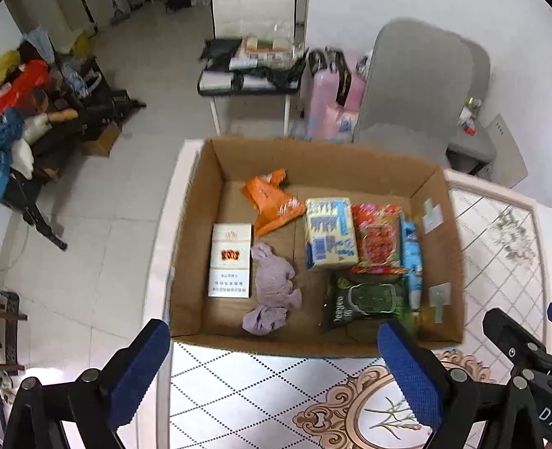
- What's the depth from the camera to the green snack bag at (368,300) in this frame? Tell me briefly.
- The depth is 297 millimetres.
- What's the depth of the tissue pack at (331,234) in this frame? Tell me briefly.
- The depth is 335 millimetres.
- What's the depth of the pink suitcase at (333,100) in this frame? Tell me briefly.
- The depth is 981 millimetres.
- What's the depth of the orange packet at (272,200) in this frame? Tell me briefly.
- The depth is 346 millimetres.
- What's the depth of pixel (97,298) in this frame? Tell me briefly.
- The depth is 1034 millimetres.
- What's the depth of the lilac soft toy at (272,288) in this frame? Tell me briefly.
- The depth is 305 millimetres.
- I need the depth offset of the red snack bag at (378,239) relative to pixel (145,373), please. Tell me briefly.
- Looks like 270 millimetres.
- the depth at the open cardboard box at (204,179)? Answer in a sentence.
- The camera is 329 millimetres from the open cardboard box at (204,179).
